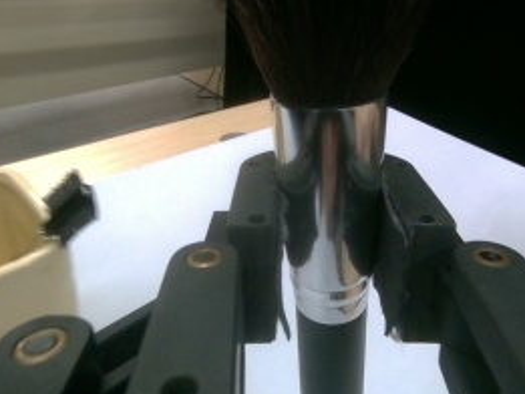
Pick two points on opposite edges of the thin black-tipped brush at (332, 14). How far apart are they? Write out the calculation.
True size: about 3.2 cm
Edge pixels: (236, 14), (425, 14)
Apparent size = 425 - 236 = 189 px
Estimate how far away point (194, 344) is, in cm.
5.2
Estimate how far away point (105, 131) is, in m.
1.775
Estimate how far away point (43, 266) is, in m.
0.177
